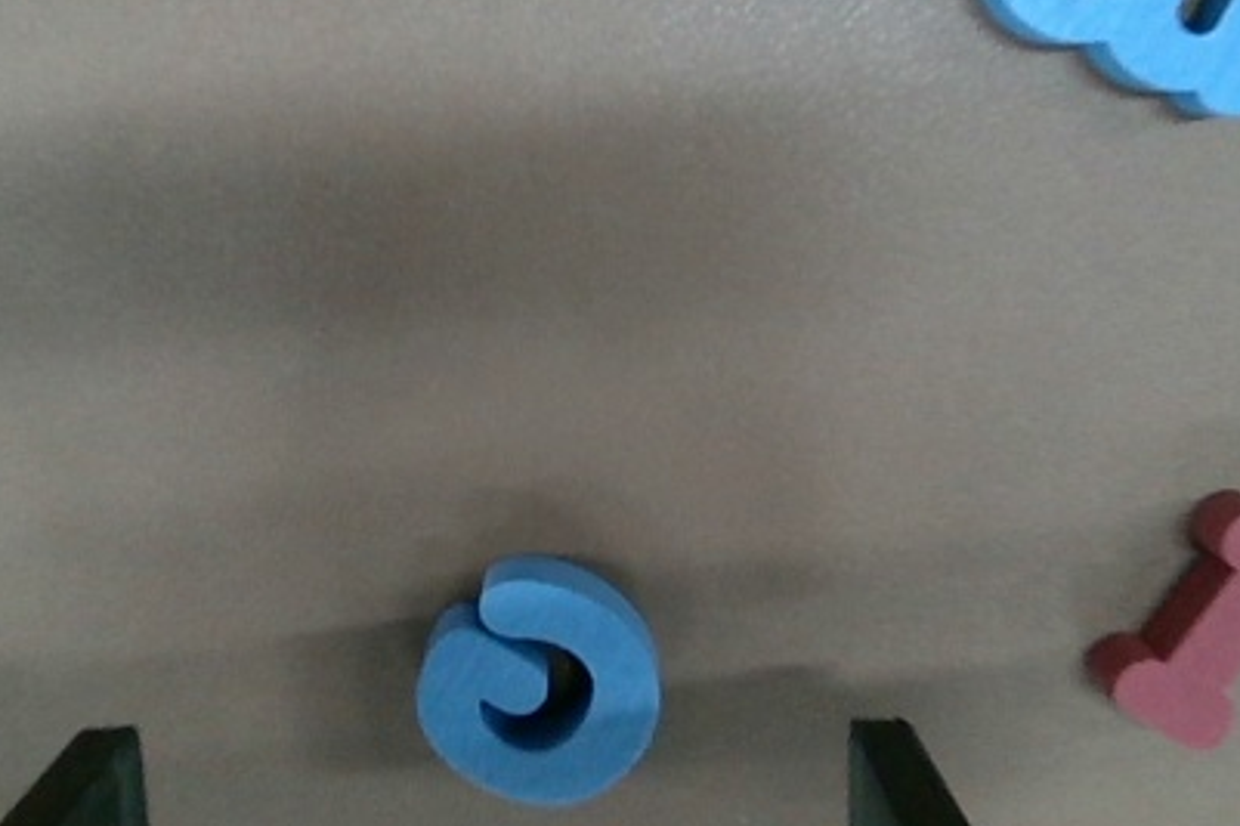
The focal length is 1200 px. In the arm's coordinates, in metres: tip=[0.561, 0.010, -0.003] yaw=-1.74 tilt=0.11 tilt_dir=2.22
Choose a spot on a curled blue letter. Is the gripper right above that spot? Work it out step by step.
Curled blue letter: at (533, 734)
Spot straight below the gripper: (500, 743)
Error right in the image ≈ 0.005 m
Error up in the image ≈ 0.001 m
Image right, in the arm's axes = (cos(yaw), sin(yaw)) = (cos(-1.74), sin(-1.74)) = (-0.168, -0.986)
Image up, in the arm's axes = (-sin(yaw), cos(yaw)) = (0.986, -0.168)
Move = error right · image right + error up · image up = 0.005 · (-0.168, -0.986) + 0.001 · (0.986, -0.168) = (0.000, -0.005) m
Goal = tip + move = (0.561, 0.010) + (0.000, -0.005) = (0.561, 0.005) m
Distance to move = √(0.000² + (-0.005)²) = 0.005 m
Lined up (within 0.02 m)? 0.005 < 0.02, so yes
